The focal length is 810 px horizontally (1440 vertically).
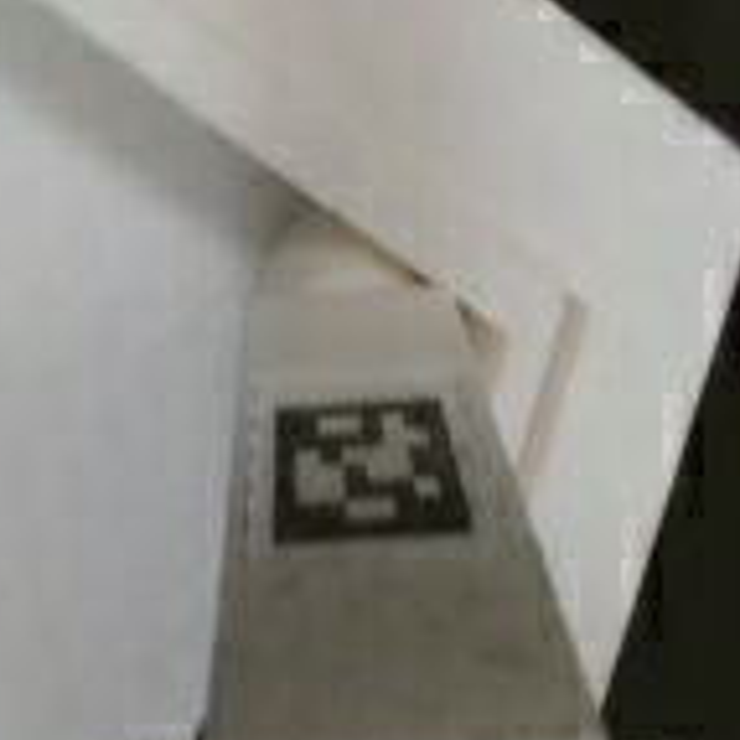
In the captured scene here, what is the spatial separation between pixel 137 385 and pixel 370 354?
6.3cm

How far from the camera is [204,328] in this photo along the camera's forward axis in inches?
5.91

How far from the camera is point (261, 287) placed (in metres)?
0.142

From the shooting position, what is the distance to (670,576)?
0.170 m

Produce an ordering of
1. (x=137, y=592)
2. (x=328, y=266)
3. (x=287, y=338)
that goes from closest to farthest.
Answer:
(x=287, y=338), (x=328, y=266), (x=137, y=592)

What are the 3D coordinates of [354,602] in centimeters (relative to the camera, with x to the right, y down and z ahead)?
(-0.1, 1.2, 7.5)

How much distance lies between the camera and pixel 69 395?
0.492 ft

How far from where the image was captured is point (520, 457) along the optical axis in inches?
5.18

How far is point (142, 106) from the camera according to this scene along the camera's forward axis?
0.141 m

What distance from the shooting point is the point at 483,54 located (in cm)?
11.9

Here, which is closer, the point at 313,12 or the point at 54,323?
the point at 313,12

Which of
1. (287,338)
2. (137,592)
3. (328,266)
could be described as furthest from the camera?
(137,592)

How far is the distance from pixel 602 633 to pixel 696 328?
3.2 centimetres

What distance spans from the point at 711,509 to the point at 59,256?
0.130 meters

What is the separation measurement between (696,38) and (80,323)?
4.52 inches

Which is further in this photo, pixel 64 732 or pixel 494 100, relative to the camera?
pixel 64 732

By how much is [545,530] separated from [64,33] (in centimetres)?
9.3

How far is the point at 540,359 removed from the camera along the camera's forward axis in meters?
0.128

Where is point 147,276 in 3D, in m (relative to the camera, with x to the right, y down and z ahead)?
(-0.040, -0.010, 0.147)

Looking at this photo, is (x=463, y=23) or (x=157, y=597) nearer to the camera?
(x=463, y=23)

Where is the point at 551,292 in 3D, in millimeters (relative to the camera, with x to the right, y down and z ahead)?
(28, -7, 127)

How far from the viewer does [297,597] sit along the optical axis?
76mm

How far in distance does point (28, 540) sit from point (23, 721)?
0.90 inches
